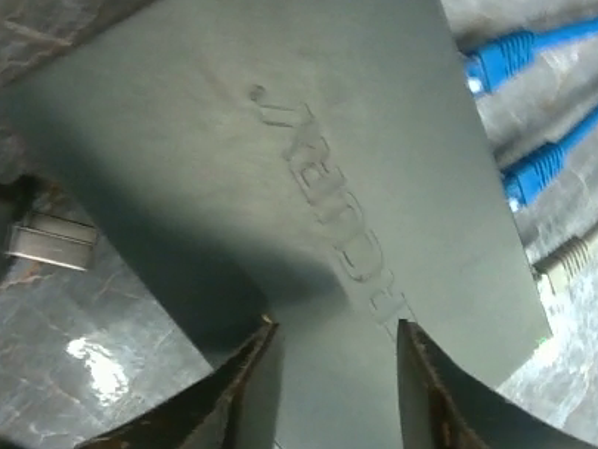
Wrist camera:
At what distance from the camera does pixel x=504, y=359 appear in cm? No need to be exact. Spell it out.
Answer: nineteen centimetres
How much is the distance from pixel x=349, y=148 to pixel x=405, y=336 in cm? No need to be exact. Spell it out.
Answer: five centimetres
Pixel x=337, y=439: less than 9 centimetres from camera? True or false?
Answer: false
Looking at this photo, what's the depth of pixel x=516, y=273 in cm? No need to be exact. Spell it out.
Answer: eighteen centimetres
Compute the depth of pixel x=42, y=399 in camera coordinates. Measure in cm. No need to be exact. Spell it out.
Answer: fifteen centimetres
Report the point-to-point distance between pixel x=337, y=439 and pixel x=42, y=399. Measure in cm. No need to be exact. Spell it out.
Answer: eight centimetres
